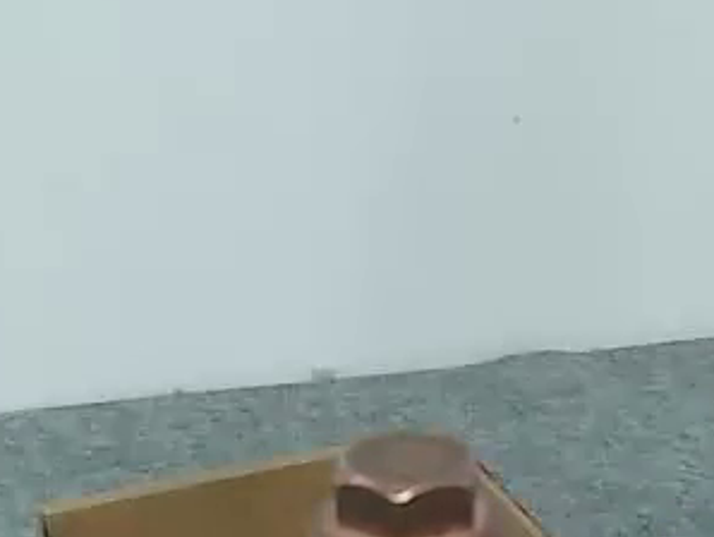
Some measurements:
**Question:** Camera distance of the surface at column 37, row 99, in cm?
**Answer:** 45.3

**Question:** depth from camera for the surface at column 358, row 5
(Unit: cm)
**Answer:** 47.9

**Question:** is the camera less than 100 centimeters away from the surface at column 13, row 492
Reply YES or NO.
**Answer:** YES

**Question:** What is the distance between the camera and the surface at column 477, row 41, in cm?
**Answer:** 50.4

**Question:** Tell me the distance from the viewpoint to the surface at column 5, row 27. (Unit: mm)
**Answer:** 438

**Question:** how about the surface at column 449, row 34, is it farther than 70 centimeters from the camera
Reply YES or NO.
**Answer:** NO

